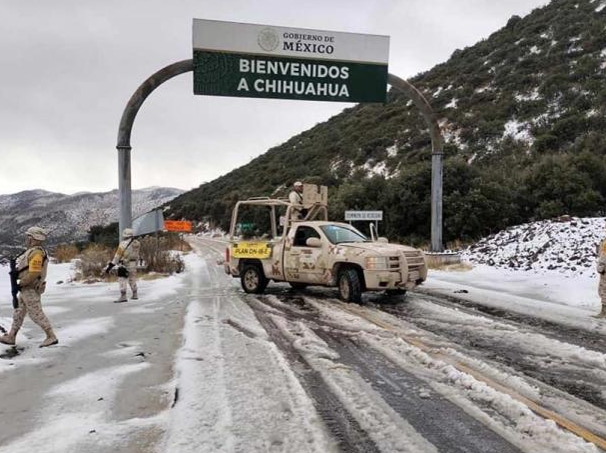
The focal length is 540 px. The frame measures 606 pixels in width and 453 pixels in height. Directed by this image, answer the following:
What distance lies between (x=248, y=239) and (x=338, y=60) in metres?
5.89

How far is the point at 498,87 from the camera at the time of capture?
131 feet

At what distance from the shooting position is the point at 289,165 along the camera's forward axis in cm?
5326

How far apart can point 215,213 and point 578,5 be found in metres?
40.6

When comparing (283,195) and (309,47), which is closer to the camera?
(309,47)

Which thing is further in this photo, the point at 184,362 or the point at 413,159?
the point at 413,159

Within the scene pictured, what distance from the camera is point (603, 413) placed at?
457cm

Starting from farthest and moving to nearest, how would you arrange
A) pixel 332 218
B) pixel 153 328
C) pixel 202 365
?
pixel 332 218 → pixel 153 328 → pixel 202 365

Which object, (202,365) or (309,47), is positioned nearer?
(202,365)

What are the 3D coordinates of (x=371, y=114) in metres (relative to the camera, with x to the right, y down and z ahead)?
(6.56, -10.66, 51.10)

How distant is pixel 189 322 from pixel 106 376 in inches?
124

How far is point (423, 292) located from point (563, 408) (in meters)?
7.42

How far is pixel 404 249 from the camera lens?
1093 centimetres

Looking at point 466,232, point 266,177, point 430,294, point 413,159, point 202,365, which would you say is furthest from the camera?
point 266,177

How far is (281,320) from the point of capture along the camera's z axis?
9.09 metres

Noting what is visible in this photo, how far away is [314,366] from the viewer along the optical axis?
614cm

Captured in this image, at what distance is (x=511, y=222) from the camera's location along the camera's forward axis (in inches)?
820

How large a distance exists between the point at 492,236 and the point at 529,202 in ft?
9.09

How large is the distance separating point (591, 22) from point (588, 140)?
20037mm

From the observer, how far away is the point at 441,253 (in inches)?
671

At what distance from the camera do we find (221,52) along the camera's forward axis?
14591mm

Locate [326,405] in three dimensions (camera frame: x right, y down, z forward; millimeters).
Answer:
(214, 1590, 4833)

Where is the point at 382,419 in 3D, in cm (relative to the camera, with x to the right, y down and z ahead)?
(66, 160, 451)
